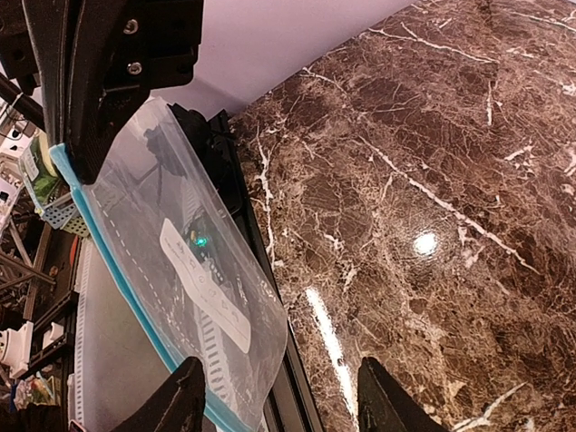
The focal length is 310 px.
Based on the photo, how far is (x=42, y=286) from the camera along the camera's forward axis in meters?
2.566

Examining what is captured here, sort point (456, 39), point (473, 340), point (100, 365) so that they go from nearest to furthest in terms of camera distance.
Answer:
point (473, 340) → point (456, 39) → point (100, 365)

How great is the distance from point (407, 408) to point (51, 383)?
1.430 meters

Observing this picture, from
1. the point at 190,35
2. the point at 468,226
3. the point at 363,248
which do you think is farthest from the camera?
the point at 363,248

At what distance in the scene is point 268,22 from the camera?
0.516 metres

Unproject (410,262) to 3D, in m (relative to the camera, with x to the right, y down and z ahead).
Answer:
(0.121, 0.046, 0.289)

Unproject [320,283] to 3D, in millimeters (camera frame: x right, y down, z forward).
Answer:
(35, 73, 328)

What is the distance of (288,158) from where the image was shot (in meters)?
0.456

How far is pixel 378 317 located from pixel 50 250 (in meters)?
4.033

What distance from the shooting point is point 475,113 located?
0.325 m

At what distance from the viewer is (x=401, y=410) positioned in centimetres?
6.2

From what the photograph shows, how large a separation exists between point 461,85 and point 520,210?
202 millimetres

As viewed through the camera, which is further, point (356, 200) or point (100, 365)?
point (100, 365)

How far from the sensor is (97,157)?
3.34 inches

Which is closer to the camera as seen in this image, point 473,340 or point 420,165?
point 473,340

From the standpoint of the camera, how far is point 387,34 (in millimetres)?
498

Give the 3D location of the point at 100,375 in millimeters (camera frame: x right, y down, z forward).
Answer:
(-333, 285, 434)

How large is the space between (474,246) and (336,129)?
25.7 cm

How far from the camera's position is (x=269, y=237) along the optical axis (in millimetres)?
398

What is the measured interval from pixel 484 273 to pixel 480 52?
1.128 feet

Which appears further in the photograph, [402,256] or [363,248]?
[363,248]

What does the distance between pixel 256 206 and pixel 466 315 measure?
0.306m

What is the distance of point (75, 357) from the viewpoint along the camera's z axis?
1.635 ft
